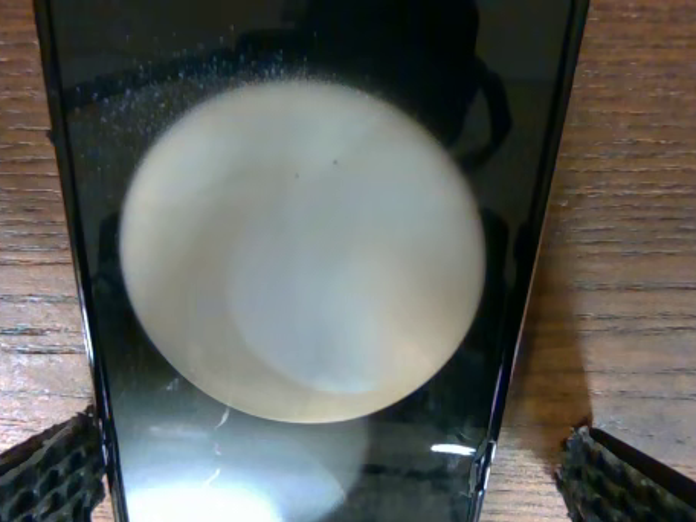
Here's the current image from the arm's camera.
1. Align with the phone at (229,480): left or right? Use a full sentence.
Relative to the end effector, the phone falls on the left.
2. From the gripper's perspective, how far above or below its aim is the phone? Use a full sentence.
The vertical component of the phone's offset from the gripper axis, in the wrist image, is 0.8cm down.
